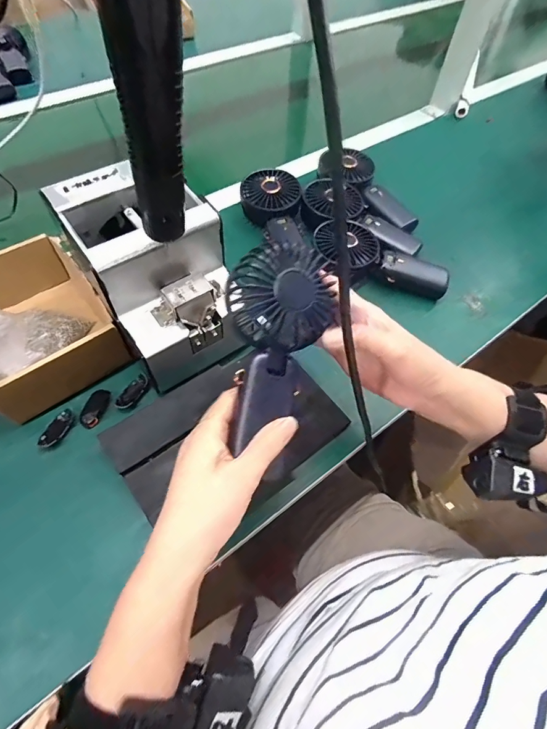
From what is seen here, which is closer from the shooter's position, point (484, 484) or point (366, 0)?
point (484, 484)

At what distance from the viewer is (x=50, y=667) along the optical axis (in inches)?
12.31

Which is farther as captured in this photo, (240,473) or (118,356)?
(118,356)

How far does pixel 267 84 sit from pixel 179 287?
936 mm

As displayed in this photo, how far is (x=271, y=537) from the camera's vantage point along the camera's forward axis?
568mm

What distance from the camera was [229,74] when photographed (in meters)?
0.998

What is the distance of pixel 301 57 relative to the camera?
3.185 ft

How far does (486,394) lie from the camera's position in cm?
32.4

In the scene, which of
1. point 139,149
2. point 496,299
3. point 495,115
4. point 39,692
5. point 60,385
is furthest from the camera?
point 496,299

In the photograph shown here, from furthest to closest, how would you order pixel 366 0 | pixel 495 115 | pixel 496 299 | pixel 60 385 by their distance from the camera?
pixel 366 0 > pixel 496 299 > pixel 495 115 > pixel 60 385

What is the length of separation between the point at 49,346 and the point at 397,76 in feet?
4.907

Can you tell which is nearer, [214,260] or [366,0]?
[214,260]

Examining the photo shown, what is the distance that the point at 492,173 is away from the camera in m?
0.788

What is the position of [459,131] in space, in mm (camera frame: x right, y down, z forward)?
(376, -473, 778)

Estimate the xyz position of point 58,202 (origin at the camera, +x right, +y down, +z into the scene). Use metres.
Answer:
(-0.198, -0.149, 0.353)

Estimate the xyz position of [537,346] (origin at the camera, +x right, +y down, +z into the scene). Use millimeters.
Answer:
(591, -39, 861)

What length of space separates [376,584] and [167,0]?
421mm

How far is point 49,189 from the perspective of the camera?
1.175 ft

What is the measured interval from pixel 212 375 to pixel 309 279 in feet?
0.538

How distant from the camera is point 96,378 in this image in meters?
0.416

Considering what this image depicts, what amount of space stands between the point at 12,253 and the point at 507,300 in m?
0.970

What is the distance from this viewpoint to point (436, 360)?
32.0cm

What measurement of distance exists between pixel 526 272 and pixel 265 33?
2.981 feet
